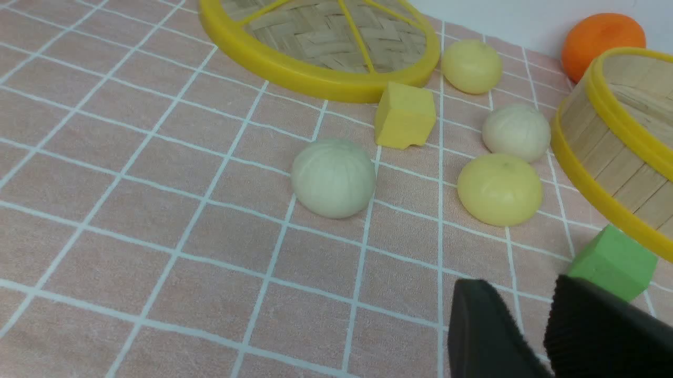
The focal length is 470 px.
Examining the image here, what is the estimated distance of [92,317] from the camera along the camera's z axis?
8.27 inches

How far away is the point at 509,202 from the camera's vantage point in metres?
0.306

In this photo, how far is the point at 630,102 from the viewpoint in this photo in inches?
18.00

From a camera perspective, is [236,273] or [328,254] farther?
[328,254]

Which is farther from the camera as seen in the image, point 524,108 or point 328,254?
point 524,108

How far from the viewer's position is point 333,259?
0.877 feet

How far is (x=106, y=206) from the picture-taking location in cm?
25.1

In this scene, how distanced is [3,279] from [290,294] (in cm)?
12.9

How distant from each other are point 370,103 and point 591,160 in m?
0.176

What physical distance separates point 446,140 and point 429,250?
12.0 cm

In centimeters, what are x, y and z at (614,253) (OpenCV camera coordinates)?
(16.4, 3.5, 28.4)

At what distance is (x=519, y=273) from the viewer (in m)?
0.300

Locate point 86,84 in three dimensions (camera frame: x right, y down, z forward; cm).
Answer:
(-16.4, -7.2, 31.1)

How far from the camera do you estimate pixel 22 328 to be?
199mm

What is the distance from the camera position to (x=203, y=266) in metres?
0.242

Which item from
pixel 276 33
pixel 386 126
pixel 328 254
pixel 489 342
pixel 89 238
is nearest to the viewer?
pixel 489 342

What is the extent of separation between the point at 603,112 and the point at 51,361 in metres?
0.382

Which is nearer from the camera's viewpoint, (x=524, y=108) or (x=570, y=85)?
(x=524, y=108)

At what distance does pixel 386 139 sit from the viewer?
34.6 centimetres

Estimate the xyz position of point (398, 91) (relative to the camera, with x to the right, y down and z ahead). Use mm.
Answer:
(42, -75, 341)

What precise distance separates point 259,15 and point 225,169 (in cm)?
15.8

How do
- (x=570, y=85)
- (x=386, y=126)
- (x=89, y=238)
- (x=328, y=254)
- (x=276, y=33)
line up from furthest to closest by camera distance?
(x=570, y=85) → (x=276, y=33) → (x=386, y=126) → (x=328, y=254) → (x=89, y=238)

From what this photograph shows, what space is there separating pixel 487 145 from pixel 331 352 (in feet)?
0.753
